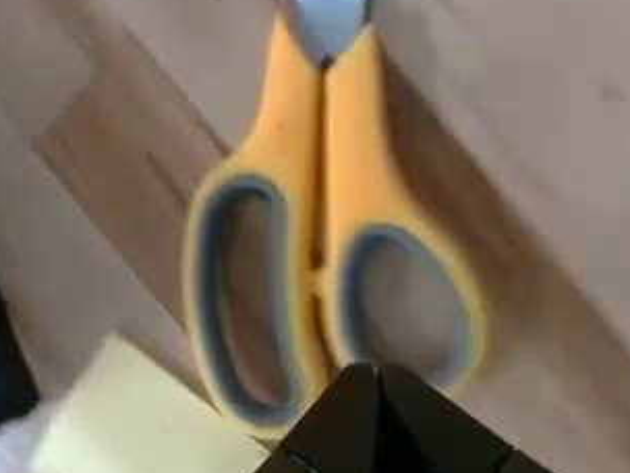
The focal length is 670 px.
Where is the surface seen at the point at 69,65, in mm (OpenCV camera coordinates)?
(-65, -45, 181)

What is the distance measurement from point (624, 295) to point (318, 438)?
10.7 cm

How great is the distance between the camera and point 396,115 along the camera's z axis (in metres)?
0.162

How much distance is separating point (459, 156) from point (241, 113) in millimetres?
55

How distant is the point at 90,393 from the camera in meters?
0.190

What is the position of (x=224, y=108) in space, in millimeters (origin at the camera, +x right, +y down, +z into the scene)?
(-23, -32, 172)

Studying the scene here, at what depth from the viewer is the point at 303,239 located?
16.3 centimetres

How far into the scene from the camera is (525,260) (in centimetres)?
15.9

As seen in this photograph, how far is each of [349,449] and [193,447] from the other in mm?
124

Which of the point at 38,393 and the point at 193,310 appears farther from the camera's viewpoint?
the point at 38,393

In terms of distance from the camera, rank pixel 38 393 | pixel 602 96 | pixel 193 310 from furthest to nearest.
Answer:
1. pixel 38 393
2. pixel 193 310
3. pixel 602 96

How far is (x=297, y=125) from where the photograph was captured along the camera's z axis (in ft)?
0.527

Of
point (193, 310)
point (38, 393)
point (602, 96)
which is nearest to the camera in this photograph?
point (602, 96)

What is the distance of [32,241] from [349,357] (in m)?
0.097

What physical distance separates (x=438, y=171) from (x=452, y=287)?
0.028m

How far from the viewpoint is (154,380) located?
18.6 cm

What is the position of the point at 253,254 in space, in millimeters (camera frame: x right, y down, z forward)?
(-16, 5, 175)

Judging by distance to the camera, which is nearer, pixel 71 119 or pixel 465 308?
pixel 465 308

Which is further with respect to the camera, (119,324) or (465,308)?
(119,324)

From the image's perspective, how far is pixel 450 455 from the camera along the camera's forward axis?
7.1 cm

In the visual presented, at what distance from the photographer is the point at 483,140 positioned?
15.7cm

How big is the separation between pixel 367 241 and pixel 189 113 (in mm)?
57

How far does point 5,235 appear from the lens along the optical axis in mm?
194
